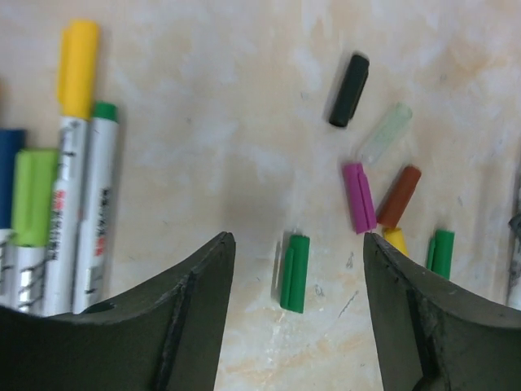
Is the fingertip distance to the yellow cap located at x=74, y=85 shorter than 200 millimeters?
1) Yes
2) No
1) Yes
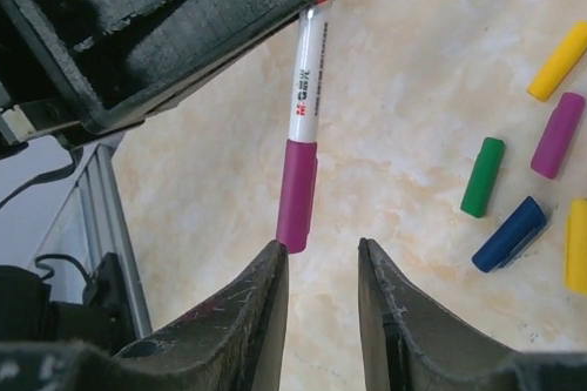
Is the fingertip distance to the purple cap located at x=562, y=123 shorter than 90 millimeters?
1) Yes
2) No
2) No
